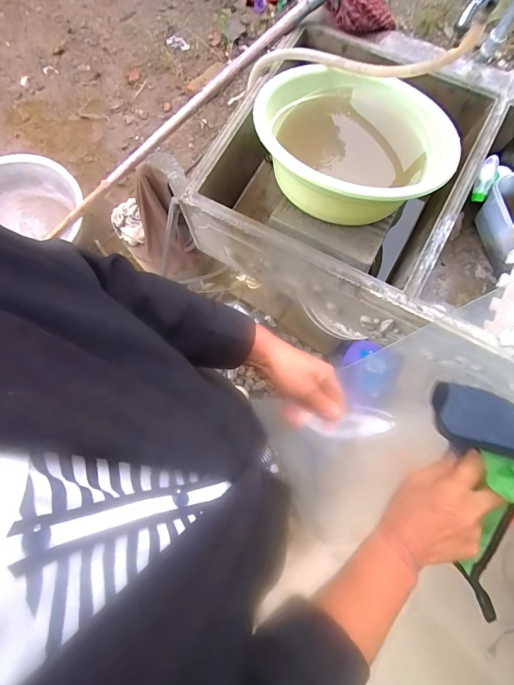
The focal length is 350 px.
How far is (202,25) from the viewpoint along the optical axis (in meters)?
2.016

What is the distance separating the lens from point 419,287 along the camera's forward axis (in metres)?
0.648

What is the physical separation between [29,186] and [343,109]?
1.498m

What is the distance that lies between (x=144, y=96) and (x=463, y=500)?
2192mm

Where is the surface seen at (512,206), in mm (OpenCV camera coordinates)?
(616, -329, 852)

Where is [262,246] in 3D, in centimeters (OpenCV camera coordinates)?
(1.2, -19.5, 71.7)

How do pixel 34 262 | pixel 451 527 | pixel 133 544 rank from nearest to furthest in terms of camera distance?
pixel 133 544 → pixel 34 262 → pixel 451 527

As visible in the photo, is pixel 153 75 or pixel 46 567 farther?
pixel 153 75

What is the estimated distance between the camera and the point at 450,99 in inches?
31.80

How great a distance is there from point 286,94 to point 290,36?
20.8 cm

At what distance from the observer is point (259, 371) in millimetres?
427

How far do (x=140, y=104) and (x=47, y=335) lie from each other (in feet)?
6.807

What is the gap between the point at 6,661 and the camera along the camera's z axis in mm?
132

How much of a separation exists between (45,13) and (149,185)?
1672mm

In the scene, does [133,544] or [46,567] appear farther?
[133,544]

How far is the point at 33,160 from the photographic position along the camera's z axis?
1526 mm

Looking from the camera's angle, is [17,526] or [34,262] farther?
[34,262]

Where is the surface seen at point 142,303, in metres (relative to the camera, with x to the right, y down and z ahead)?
(-0.114, -0.038, 0.350)

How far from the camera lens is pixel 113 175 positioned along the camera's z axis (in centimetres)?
103.0

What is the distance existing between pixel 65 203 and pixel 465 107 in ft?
5.241

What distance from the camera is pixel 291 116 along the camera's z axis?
2.410ft

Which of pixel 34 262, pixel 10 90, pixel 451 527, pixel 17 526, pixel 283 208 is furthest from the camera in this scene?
pixel 10 90

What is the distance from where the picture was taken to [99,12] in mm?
2060
